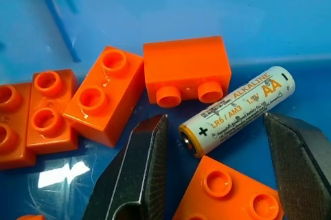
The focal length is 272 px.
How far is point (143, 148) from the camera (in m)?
0.081
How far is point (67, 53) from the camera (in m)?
0.109
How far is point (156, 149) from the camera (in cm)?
8.4
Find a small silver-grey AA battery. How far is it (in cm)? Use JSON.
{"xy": [237, 110], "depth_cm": 10.0}
